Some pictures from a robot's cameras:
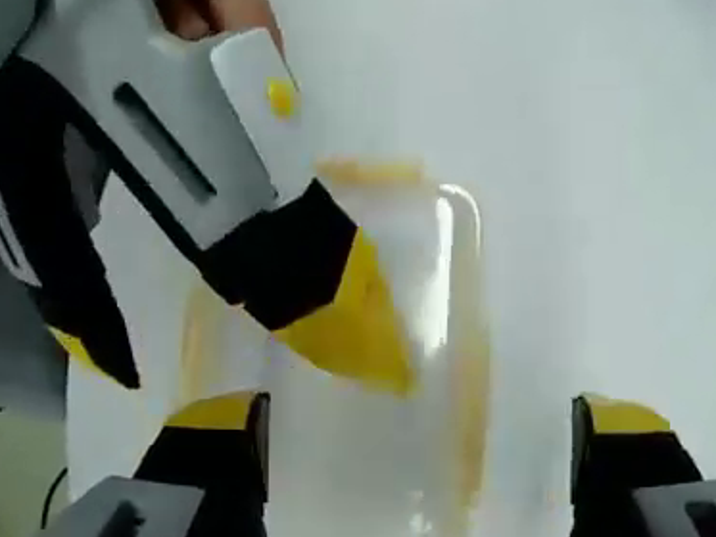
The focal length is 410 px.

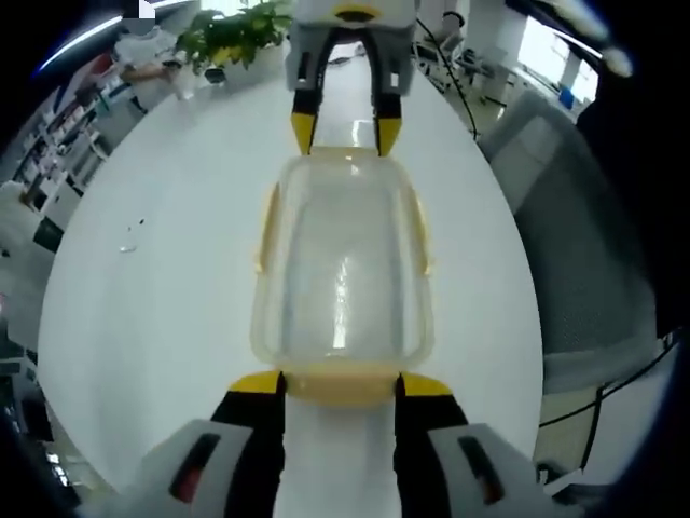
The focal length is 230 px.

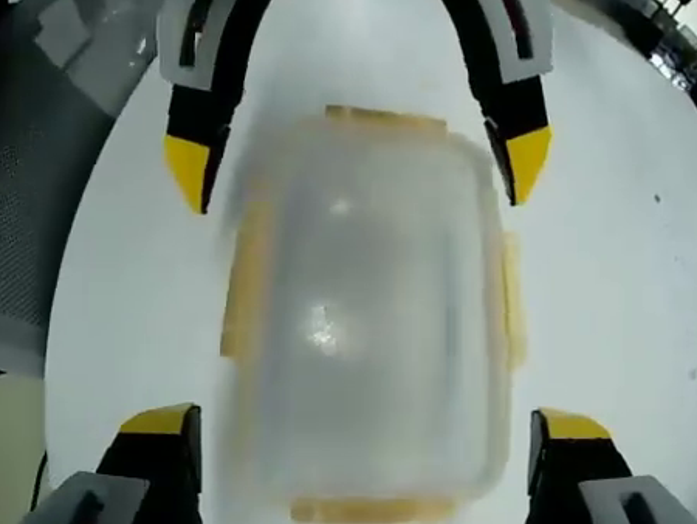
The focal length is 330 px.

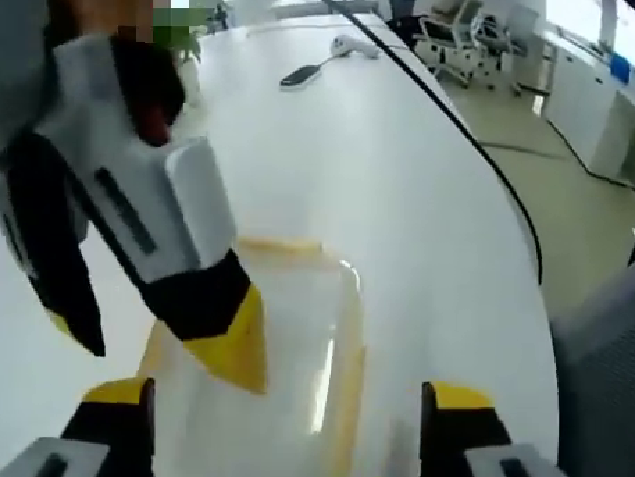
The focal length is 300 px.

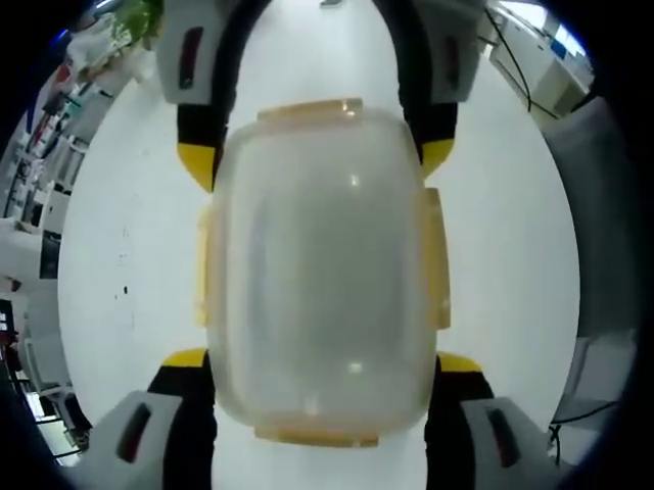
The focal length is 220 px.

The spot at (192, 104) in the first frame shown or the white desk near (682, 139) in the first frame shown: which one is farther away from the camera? The white desk near (682, 139) in the first frame shown is more distant.
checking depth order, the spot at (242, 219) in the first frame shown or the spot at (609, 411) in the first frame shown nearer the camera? The spot at (242, 219) in the first frame shown.
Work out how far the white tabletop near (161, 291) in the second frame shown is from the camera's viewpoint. Close to 22.0 cm.
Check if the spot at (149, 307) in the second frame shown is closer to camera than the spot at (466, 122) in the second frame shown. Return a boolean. true
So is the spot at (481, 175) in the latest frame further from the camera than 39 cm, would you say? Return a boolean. false
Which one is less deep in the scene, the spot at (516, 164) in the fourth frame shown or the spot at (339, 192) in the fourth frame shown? the spot at (339, 192) in the fourth frame shown
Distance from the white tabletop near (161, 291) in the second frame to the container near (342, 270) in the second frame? My estimate is 23.1 cm.
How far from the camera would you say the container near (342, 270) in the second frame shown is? It's roughly 19.8 cm from the lens.
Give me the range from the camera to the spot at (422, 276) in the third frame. Estimated at 20.2 cm.
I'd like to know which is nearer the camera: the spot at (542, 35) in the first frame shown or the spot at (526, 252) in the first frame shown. The spot at (526, 252) in the first frame shown, by the look of it.
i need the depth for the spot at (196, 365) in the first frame Estimated at 23.0 cm.
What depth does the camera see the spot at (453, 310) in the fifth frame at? Its depth is about 14.2 cm.
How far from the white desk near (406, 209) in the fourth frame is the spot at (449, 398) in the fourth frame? Roughly 22.0 cm.
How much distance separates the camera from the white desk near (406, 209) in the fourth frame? About 28.8 cm from the camera.
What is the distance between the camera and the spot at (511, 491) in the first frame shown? 17.4 cm from the camera.
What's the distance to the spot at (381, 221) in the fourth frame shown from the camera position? Looks like 28.1 cm.
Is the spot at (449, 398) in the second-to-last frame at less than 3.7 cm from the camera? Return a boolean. false
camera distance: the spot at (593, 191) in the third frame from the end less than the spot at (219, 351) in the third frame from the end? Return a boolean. false
